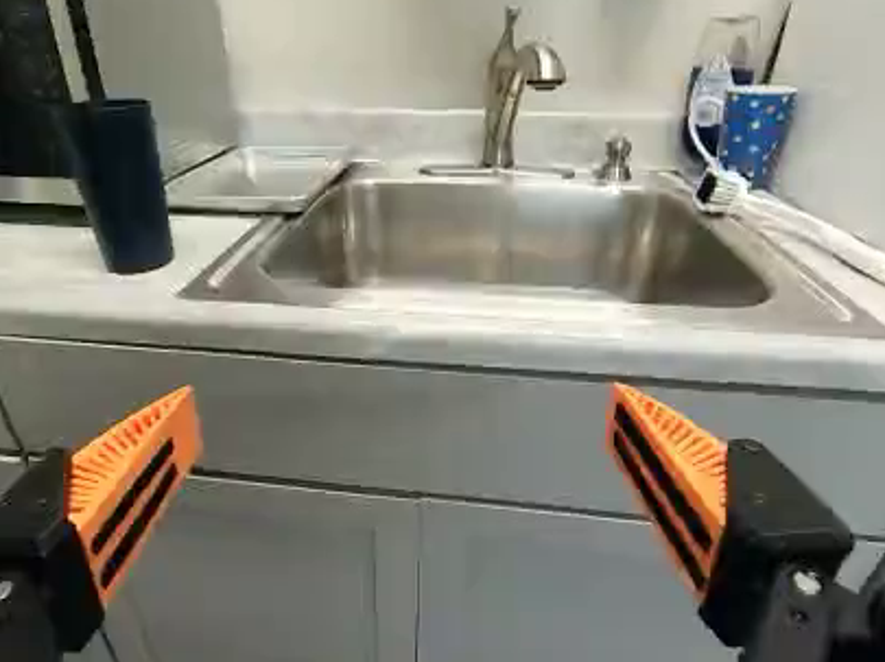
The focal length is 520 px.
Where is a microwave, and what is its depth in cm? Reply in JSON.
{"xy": [7, 31], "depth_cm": 54.3}
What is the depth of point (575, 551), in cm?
46.8
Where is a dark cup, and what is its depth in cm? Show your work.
Location: (108, 136)
Endpoints: (102, 101), (131, 271)
Apparent size = √((131 − 102)² + (271 − 101)²) = 172 px
Physical size ≈ 15.6 cm
Distance from the camera = focal length × physical size ÷ apparent size = 520 × 15.6 ÷ 172 = 47.2 cm
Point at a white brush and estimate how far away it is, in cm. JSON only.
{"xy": [724, 195], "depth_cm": 61.3}
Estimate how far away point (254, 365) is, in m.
0.448
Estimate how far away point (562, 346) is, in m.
0.406
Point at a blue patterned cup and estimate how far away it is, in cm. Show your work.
Location: (759, 110)
Endpoints: (723, 127), (783, 139)
Apparent size = √((783 − 723)² + (139 − 127)²) = 61 px
Physical size ≈ 7.6 cm
Distance from the camera = focal length × physical size ÷ apparent size = 520 × 7.6 ÷ 61 = 64.8 cm
